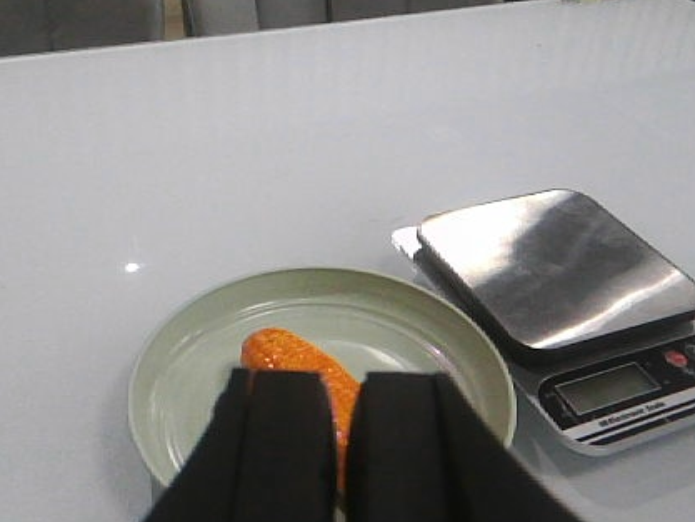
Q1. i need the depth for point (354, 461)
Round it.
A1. approximately 10 centimetres

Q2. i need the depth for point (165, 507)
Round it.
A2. approximately 8 centimetres

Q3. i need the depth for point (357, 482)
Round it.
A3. approximately 9 centimetres

